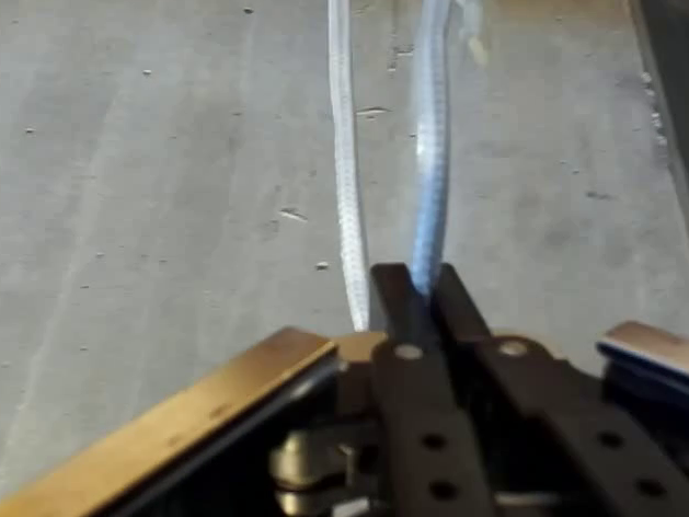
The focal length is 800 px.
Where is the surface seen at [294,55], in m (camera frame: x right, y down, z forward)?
(-0.033, -0.134, 0.523)

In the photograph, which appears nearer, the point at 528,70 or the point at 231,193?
the point at 231,193

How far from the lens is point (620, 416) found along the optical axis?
0.11 m

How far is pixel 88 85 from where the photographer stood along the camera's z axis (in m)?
0.50

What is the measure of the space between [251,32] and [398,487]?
18.78 inches

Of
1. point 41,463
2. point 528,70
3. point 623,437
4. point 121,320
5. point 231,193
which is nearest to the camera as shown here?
point 623,437

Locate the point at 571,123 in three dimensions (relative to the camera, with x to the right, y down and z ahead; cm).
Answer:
(13.6, -8.2, 49.7)

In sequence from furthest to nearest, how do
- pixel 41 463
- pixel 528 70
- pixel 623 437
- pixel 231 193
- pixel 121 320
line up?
pixel 528 70 → pixel 231 193 → pixel 121 320 → pixel 41 463 → pixel 623 437

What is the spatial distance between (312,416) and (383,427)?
0.035ft

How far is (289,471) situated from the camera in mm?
105

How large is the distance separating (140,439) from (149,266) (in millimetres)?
330

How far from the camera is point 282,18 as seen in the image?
54.4 centimetres

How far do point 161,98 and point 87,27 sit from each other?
89mm

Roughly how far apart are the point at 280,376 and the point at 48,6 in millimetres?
506

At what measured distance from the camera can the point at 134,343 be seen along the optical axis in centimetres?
39.6

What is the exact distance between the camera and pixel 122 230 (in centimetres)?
43.5

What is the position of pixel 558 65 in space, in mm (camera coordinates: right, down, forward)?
(136, -125, 526)

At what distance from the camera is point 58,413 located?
0.37 m

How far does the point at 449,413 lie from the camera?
11.1 cm

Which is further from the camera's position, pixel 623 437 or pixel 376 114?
pixel 376 114

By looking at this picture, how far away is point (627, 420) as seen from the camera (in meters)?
0.11

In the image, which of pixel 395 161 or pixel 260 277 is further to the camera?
pixel 395 161

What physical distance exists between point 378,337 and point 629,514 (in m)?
0.06
